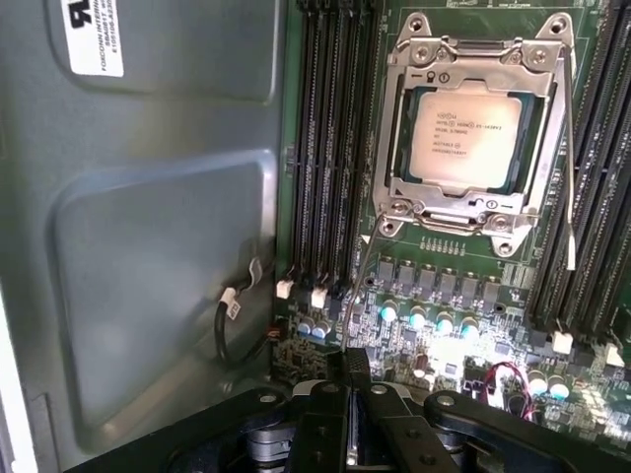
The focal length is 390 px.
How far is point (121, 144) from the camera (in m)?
0.113
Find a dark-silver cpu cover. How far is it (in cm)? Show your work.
Position in the image: (463, 193)
Edges: (382, 117), (559, 138)
Size in pixels = √((559 - 382)² + (138 - 117)²) = 178 px
Real size ≈ 7.6 cm
Distance = focal length · real size / size in pixels = 390 · 7.6 / 178 = 16.7 cm
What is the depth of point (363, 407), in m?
0.110
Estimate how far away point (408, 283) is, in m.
0.200
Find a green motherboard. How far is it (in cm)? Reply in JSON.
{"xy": [394, 258], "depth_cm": 20.3}
